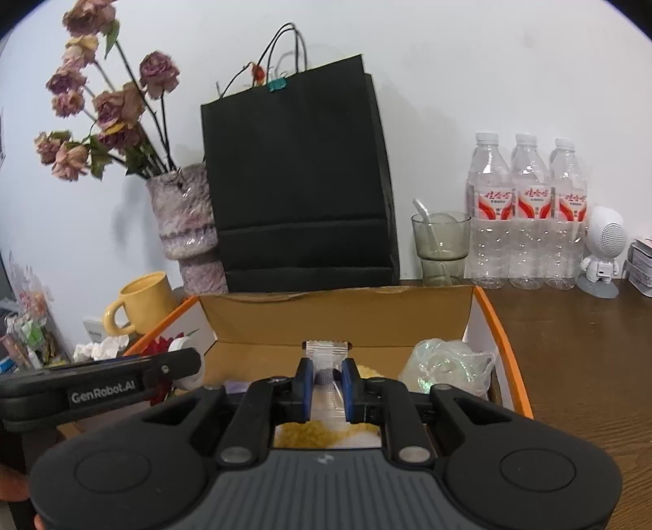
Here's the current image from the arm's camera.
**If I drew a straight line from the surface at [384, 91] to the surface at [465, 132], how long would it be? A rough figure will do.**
13 cm

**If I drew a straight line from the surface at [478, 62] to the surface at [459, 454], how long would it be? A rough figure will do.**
49 cm

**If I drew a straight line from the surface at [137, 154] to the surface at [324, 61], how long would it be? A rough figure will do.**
34 cm

